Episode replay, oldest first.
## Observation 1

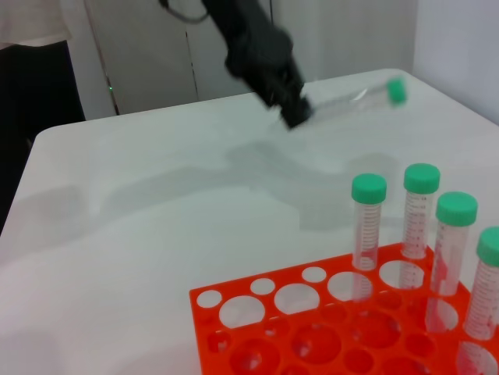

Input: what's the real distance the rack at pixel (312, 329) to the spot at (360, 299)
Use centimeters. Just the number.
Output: 4.2
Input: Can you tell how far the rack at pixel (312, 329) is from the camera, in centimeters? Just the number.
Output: 31.3
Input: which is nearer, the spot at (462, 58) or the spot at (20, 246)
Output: spot at (20, 246)
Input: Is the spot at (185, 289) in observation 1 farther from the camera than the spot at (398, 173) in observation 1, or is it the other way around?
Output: spot at (398, 173) in observation 1
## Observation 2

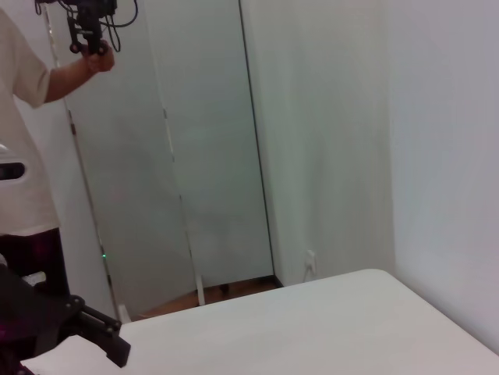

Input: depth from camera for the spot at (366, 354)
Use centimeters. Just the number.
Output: 60.3
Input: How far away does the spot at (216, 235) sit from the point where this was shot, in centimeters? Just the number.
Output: 213.0
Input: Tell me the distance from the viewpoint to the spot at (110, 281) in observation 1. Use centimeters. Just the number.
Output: 43.9
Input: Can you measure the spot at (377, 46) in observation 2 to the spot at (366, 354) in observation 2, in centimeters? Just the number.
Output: 58.6
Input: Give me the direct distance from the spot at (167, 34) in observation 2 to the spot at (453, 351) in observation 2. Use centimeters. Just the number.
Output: 157.0
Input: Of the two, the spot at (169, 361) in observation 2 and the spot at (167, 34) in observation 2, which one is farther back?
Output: spot at (167, 34) in observation 2
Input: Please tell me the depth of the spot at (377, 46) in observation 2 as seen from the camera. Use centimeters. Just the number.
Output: 92.0
